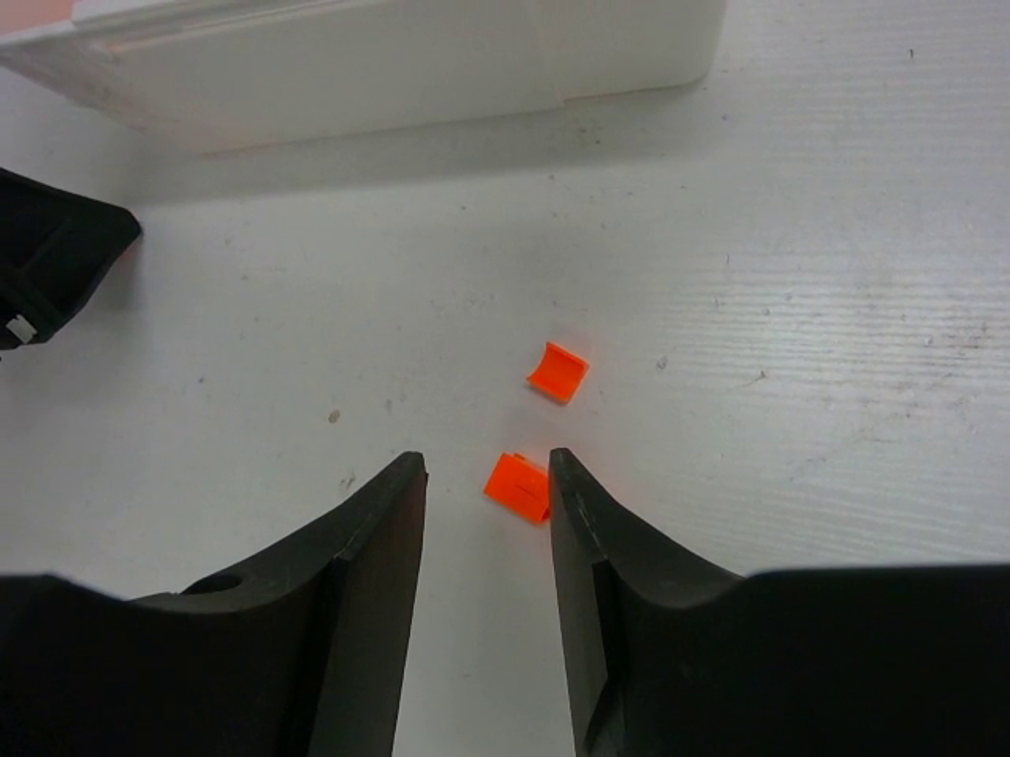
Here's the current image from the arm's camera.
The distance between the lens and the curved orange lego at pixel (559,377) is 9 in.
